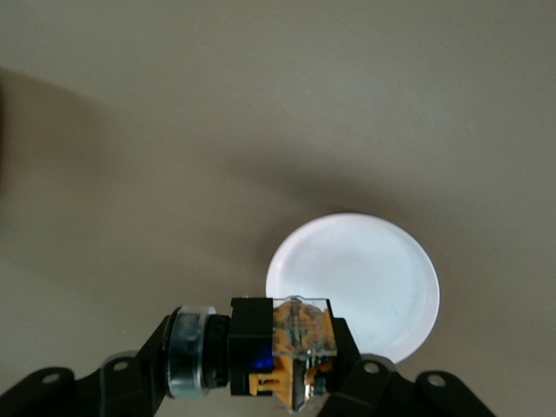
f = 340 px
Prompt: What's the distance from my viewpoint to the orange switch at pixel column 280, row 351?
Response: Around 11.7cm.

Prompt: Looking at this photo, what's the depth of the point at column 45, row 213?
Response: About 44.6cm from the camera.

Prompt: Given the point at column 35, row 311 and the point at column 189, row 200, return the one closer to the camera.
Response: That's the point at column 189, row 200.

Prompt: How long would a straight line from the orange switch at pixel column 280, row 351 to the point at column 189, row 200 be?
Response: About 31.0cm.

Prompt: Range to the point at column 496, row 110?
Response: It's 32.1cm away.

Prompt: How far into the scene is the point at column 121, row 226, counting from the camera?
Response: Roughly 42.7cm.

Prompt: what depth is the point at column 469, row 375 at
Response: It's about 37.8cm away.

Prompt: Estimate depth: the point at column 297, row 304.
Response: Estimated at 14.3cm.

